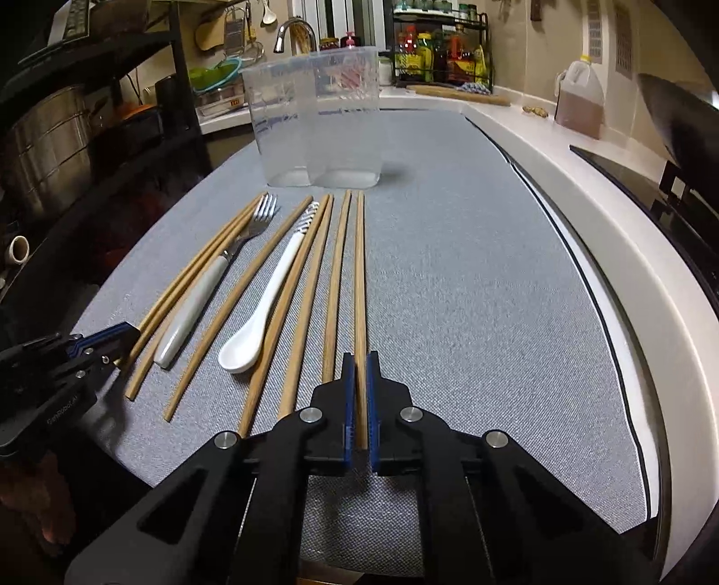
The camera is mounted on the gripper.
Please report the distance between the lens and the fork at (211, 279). 18.6 cm
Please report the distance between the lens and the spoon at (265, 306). 16.5 cm
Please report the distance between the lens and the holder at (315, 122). 24.7 cm
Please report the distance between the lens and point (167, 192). 74.9 cm
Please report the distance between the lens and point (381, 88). 85.1 cm
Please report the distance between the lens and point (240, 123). 67.2 cm
